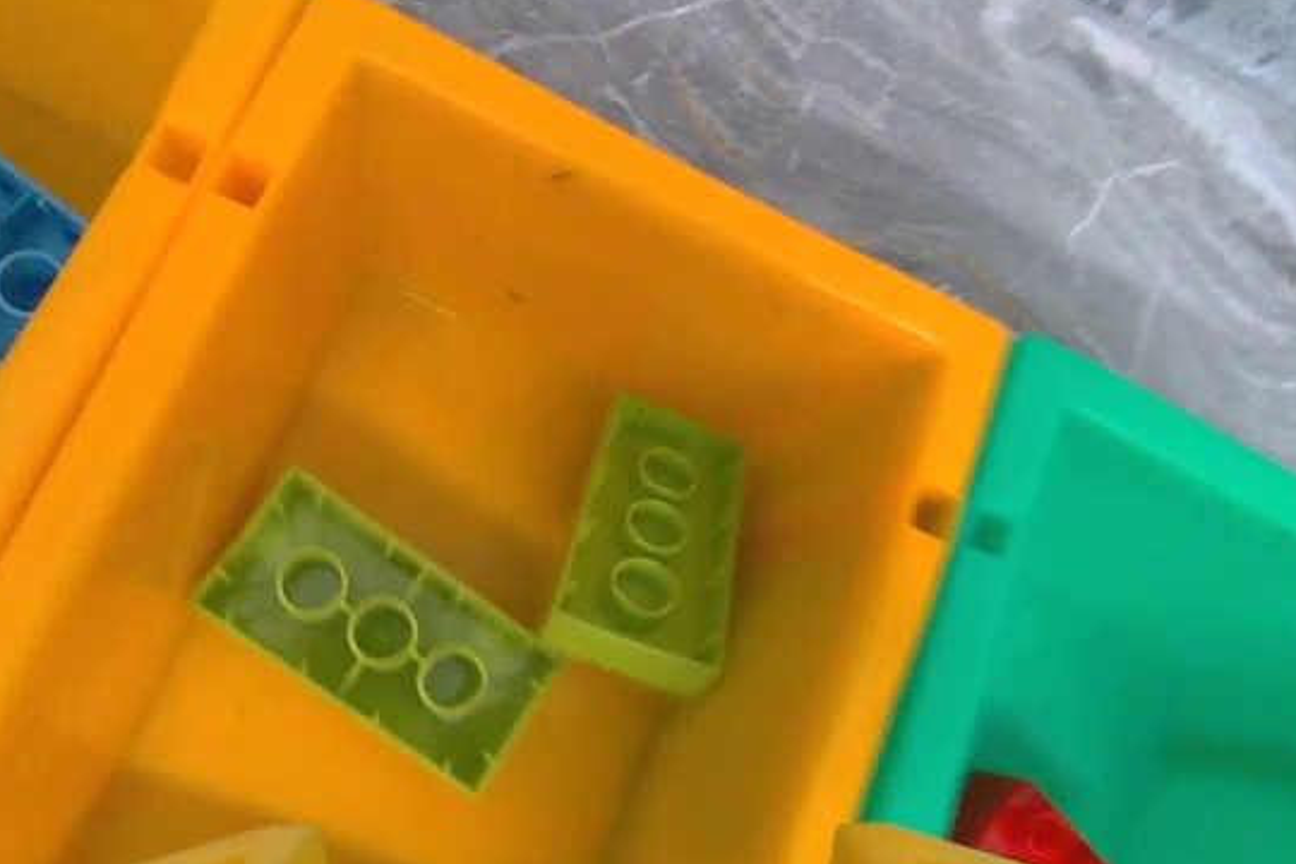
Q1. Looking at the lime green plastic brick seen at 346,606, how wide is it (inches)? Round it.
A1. 1 inch.

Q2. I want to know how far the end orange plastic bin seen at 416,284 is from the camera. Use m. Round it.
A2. 0.20 metres.

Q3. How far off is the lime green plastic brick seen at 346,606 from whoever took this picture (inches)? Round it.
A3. 7 inches.

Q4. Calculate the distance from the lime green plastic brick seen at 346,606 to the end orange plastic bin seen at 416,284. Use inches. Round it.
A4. 3 inches.

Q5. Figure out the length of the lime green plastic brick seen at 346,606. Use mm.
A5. 62 millimetres.

